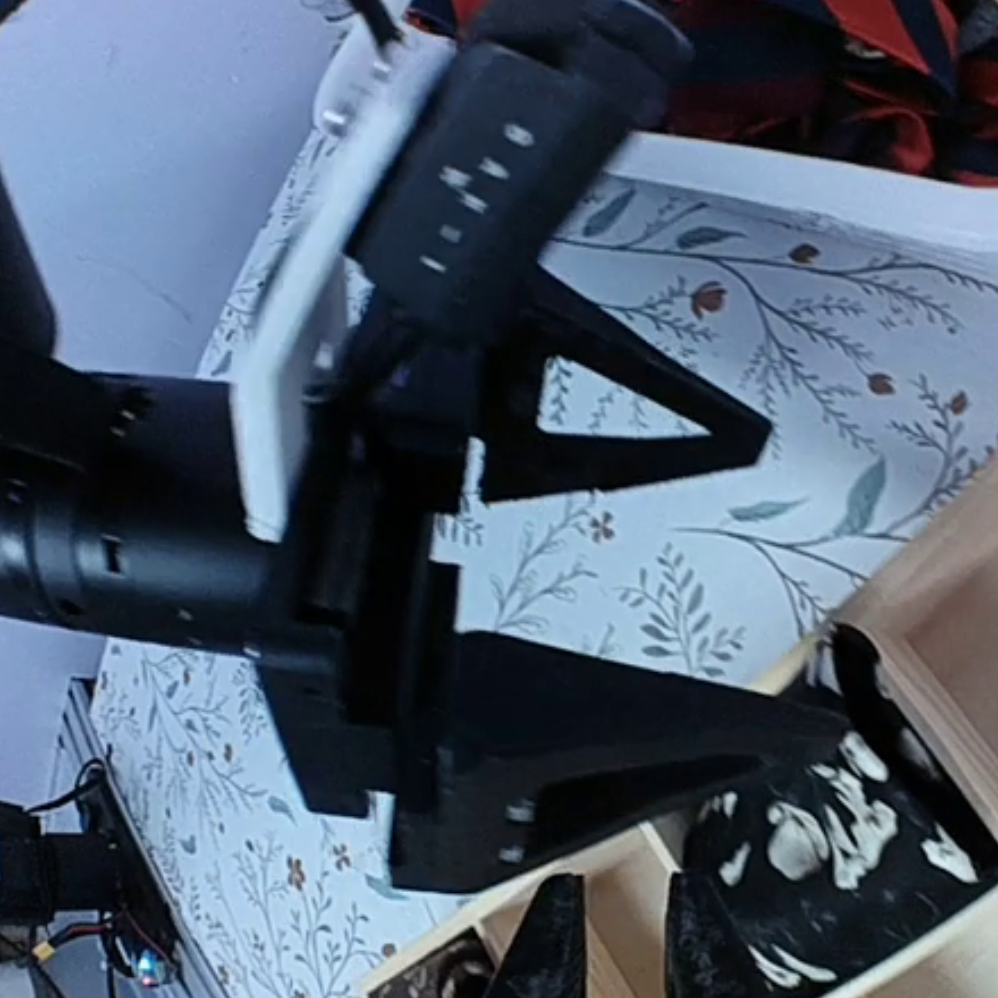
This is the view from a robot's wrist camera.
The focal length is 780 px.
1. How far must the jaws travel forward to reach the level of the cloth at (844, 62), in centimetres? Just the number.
19.4
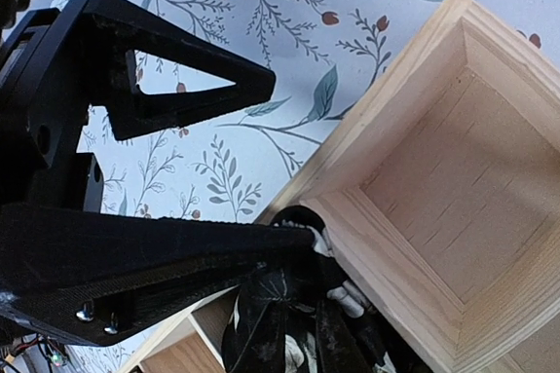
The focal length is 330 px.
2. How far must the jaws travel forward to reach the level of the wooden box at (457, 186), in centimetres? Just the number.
4.2
